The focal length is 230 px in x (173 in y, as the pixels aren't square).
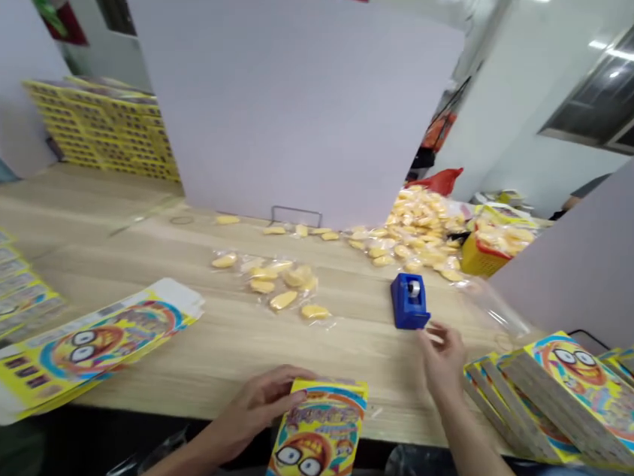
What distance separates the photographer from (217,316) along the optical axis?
0.463 meters

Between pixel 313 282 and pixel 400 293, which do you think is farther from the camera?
pixel 313 282

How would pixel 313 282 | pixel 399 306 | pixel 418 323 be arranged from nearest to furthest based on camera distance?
pixel 418 323 < pixel 399 306 < pixel 313 282

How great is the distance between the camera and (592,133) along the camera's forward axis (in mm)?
1569

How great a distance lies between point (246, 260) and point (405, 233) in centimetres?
47.0

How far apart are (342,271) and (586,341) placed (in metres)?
0.560

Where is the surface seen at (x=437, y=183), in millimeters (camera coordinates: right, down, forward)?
(647, -390, 1179)

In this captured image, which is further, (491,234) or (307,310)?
(491,234)

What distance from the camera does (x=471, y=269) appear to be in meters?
0.604

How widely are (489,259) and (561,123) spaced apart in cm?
213.0

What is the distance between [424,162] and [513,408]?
1.747m

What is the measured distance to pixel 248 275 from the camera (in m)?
0.535

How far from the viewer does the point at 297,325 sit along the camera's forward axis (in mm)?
446

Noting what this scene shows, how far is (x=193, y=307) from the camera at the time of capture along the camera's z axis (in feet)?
1.521

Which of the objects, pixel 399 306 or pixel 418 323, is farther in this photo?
pixel 399 306

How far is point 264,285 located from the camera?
0.521 m

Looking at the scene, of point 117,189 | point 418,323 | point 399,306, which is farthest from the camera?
point 117,189

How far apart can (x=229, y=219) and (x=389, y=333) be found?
24.11 inches

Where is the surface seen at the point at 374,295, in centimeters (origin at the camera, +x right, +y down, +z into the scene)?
(14.0, 18.4, 54.5)

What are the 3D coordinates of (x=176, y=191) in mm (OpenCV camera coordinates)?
(-452, -202, 910)

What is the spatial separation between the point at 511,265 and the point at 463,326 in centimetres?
23.8

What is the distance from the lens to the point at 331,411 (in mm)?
285

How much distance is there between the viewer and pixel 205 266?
569mm
